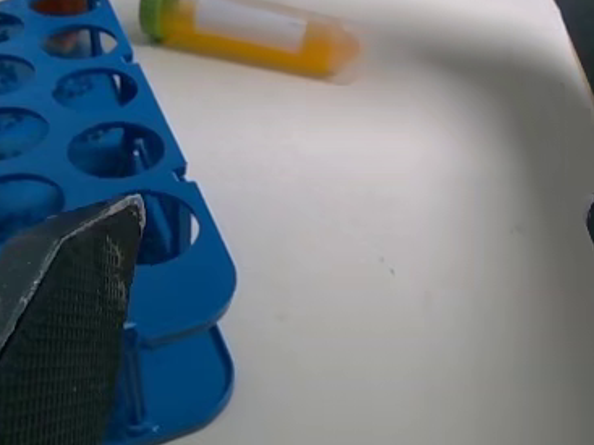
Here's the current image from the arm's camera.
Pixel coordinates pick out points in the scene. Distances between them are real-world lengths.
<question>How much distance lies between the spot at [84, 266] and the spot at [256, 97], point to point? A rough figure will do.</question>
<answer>Close to 9 inches.</answer>
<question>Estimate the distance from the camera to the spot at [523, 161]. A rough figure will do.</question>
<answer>About 11 inches from the camera.</answer>
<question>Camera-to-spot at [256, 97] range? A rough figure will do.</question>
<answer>12 inches.</answer>
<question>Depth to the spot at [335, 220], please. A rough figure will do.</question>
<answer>About 10 inches from the camera.</answer>
